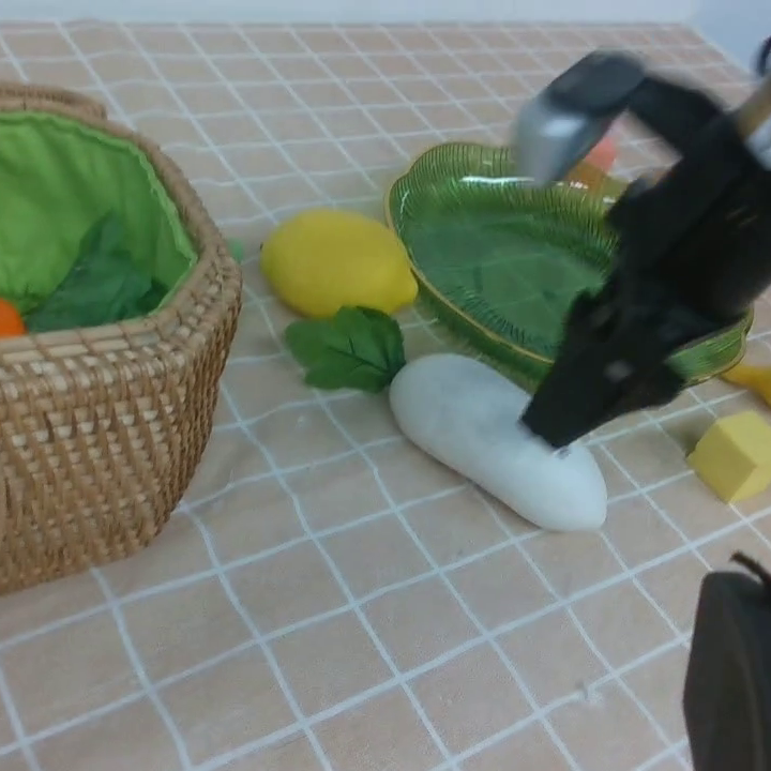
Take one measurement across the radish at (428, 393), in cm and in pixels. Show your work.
Actual size ≈ 18.8 cm
Opposite edges: (310, 320), (606, 504)
Size in pixels = sqrt((606 - 310)^2 + (504 - 320)^2) = 349 px
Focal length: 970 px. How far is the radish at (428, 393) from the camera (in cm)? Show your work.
Depth = focal length * actual size / size in pixels = 970 * 18.8 / 349 = 52.3 cm
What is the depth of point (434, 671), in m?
0.437
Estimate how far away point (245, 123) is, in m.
0.747
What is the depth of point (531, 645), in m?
0.463
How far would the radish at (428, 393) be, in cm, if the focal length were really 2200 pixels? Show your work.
Depth = focal length * actual size / size in pixels = 2200 * 18.8 / 349 = 118.5 cm
